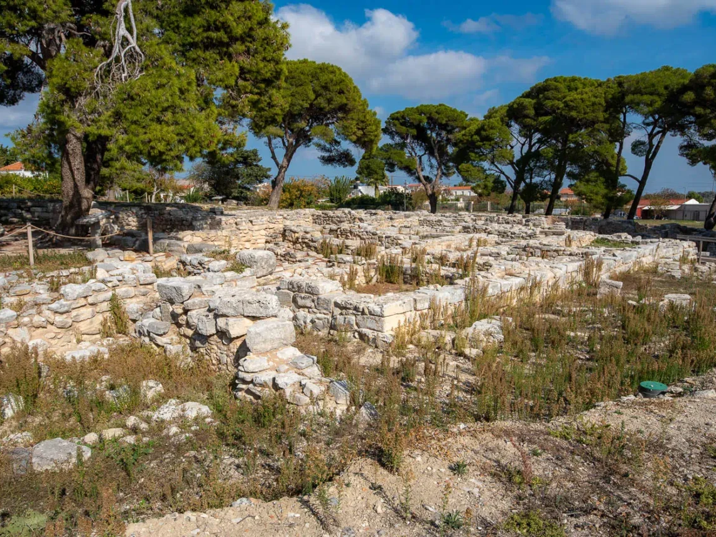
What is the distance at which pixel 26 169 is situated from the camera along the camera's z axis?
12432mm

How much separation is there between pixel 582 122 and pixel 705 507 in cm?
2650

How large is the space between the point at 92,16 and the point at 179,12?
218 centimetres

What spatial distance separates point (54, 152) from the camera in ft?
39.7

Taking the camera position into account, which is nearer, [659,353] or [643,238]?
[659,353]

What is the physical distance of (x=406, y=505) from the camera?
3261mm

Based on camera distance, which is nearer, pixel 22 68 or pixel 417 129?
pixel 22 68

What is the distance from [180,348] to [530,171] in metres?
27.3

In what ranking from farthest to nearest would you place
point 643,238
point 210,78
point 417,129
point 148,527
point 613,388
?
point 417,129
point 643,238
point 210,78
point 613,388
point 148,527

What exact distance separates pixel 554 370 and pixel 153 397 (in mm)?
4702

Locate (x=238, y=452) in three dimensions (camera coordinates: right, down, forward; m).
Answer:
(-1.05, 1.62, 4.04)

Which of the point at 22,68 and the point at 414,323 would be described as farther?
the point at 22,68

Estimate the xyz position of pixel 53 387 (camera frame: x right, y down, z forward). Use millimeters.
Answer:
(-3690, 1443, 5520)

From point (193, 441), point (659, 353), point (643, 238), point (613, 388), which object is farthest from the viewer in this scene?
point (643, 238)

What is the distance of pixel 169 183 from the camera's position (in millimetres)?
34343

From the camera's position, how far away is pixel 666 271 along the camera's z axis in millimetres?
12819

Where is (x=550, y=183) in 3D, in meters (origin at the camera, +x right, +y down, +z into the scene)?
(11.81, -5.24, 28.58)

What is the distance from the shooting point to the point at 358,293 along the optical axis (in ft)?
26.3

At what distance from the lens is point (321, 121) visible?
92.9ft

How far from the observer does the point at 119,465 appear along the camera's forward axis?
150 inches

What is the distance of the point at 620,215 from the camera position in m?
40.4

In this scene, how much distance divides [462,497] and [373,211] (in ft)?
72.1

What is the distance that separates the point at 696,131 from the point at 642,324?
20779mm
